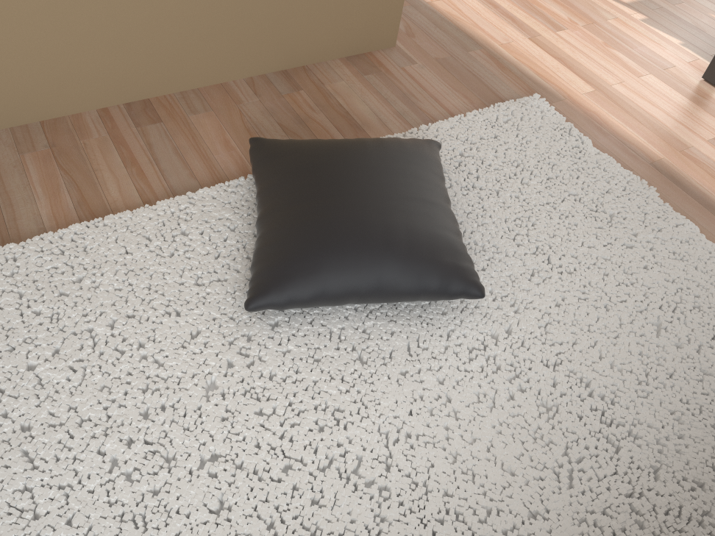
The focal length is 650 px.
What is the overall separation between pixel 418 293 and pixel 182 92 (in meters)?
1.16

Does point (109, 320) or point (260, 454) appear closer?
point (260, 454)

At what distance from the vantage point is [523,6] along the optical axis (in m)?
2.94

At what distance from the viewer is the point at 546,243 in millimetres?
1880

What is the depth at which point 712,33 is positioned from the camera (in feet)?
9.86

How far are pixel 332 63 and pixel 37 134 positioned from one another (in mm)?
1063

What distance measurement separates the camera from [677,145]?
235cm

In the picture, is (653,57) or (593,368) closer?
(593,368)

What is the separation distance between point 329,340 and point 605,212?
1.00 metres

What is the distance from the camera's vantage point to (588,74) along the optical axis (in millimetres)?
2599

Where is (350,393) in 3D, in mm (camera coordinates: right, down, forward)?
(-15, 278, 1490)

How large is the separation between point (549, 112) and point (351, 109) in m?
0.73

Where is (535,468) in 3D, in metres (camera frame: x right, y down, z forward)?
(0.38, 0.43, 1.45)

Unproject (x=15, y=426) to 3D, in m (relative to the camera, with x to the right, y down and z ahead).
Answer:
(-0.69, 0.31, 1.35)

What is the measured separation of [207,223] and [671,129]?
1.78 meters

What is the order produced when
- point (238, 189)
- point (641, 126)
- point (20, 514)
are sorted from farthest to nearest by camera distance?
point (641, 126)
point (238, 189)
point (20, 514)

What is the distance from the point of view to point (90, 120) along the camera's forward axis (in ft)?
6.62

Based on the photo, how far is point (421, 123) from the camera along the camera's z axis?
2.23 metres

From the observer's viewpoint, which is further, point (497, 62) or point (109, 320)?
point (497, 62)

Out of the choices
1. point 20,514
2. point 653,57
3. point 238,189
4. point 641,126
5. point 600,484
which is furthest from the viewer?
point 653,57

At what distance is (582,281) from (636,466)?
514mm

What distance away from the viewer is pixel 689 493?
4.74ft

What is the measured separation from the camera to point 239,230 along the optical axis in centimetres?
176
